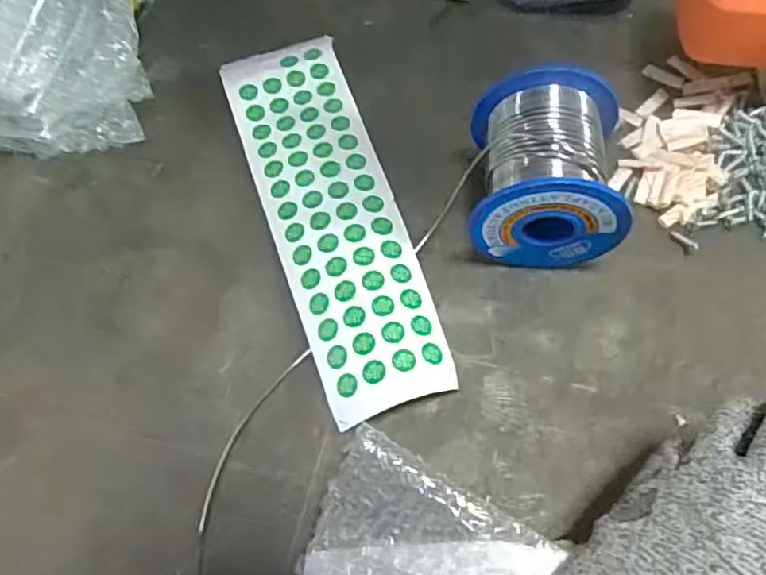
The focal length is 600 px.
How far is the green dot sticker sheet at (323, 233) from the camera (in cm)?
28.5
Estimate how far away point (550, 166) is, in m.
0.240
